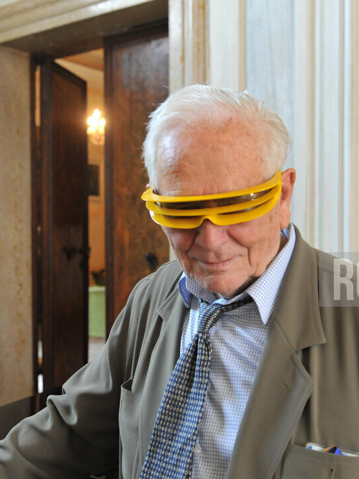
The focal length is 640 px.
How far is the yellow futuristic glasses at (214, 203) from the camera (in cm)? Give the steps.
Edges: (145, 207), (281, 190)
Actual size ≈ 16.8 cm
Size in the image = √((281 - 145)² + (207 - 190)²) = 137 px
Distance = focal length · actual size / size in the image = 640 · 16.8 / 137 = 78.5 cm
